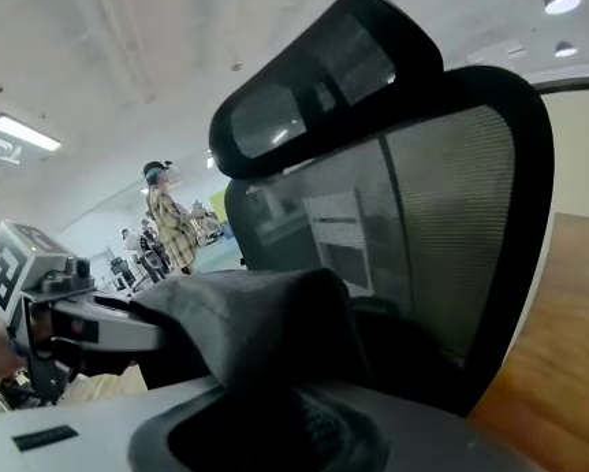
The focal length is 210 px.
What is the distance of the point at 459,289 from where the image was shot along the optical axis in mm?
217

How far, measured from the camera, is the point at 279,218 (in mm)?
393

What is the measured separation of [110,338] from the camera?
4.42 inches

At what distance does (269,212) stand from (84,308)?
332 mm

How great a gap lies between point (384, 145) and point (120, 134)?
409.1cm

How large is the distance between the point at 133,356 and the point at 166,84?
12.813 ft

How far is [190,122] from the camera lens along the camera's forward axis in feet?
10.463

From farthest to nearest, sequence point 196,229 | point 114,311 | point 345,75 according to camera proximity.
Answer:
1. point 196,229
2. point 345,75
3. point 114,311

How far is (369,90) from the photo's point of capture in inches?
8.34

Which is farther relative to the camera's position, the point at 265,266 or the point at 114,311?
the point at 265,266

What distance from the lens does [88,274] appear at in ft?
0.487

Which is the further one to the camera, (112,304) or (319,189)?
(319,189)

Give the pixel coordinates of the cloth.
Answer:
(260,311)

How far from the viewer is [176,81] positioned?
2591 mm

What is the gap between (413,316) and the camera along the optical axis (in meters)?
0.264

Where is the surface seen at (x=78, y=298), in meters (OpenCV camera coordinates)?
(-0.198, 0.053, 0.124)

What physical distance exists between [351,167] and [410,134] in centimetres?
8.8

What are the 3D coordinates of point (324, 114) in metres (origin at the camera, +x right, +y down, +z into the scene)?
(0.043, -0.166, 0.266)
